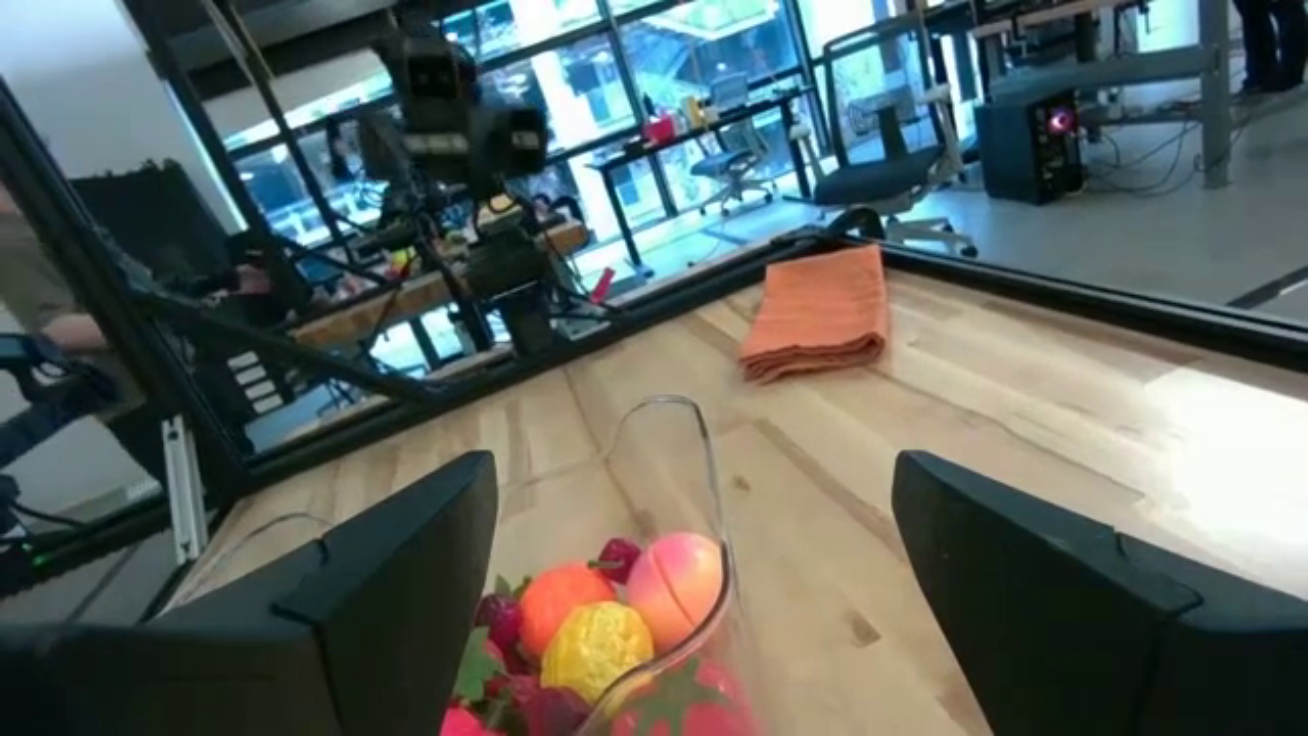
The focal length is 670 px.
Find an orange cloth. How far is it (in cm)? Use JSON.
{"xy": [820, 330], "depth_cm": 57.4}
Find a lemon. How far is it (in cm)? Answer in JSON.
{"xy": [601, 645], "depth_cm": 27.1}
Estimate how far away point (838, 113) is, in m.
3.225
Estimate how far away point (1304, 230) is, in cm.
221.2
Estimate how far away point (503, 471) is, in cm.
56.2
